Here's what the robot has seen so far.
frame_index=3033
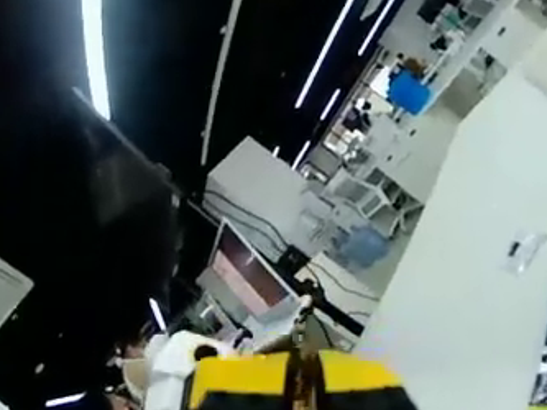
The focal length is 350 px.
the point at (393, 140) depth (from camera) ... 3.04 metres
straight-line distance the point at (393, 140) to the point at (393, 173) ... 0.31 metres
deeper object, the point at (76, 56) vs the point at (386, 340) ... the point at (76, 56)
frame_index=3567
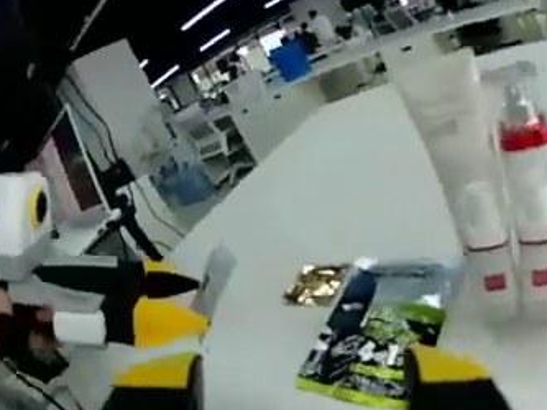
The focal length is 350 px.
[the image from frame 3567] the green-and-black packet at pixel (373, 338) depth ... 0.26 metres
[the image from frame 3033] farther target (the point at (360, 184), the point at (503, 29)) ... the point at (360, 184)
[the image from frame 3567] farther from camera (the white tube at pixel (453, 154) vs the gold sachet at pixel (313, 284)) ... the gold sachet
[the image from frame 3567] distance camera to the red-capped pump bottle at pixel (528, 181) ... 0.15 metres
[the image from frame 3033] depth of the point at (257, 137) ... 5.73 metres
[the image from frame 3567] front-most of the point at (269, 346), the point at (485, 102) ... the point at (485, 102)
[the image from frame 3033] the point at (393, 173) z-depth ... 3.04 metres
